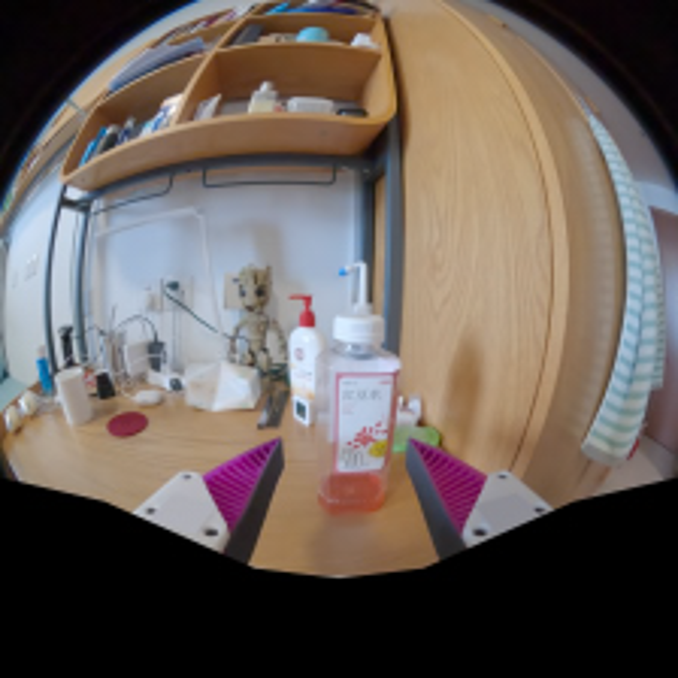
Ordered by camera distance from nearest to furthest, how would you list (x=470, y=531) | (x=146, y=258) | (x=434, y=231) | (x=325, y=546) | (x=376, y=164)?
(x=470, y=531), (x=325, y=546), (x=434, y=231), (x=376, y=164), (x=146, y=258)

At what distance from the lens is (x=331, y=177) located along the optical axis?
58.2 centimetres

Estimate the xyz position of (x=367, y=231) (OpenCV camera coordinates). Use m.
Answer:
(0.066, -0.251, 0.588)

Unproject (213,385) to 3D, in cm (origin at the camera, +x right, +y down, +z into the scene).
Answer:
(-22.0, 8.3, 41.9)

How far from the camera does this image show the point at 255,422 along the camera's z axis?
0.398 metres

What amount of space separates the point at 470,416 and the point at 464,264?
184 millimetres

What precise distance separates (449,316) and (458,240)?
0.331 ft

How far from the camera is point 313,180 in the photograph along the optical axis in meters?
0.580

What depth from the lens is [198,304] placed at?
0.584m

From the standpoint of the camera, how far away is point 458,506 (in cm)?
7.8

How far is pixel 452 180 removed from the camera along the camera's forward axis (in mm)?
284

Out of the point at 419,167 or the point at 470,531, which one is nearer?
the point at 470,531

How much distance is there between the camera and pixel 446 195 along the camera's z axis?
1.002ft

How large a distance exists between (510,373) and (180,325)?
67.8cm

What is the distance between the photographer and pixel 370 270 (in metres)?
0.615

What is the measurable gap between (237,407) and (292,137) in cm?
50.3

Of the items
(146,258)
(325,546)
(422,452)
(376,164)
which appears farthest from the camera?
(146,258)

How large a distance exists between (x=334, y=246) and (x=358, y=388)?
20.00 inches

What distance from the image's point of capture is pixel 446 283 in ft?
1.092

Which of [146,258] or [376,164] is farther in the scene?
[146,258]

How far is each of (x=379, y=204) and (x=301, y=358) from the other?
38.5 cm

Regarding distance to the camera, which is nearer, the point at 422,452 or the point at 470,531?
the point at 470,531

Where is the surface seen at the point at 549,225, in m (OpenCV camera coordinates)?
(0.183, -0.098, 0.157)
